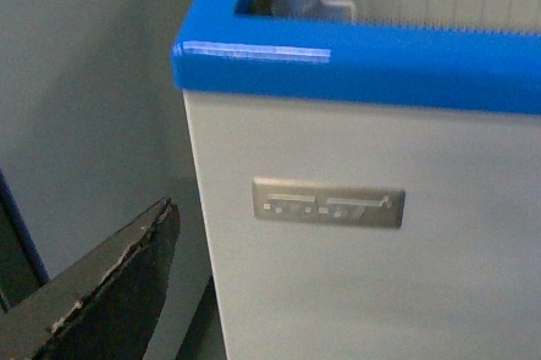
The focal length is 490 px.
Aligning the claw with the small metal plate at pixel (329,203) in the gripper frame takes 8 mm left and 84 mm down.
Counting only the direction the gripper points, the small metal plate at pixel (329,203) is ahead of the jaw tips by 106 mm.
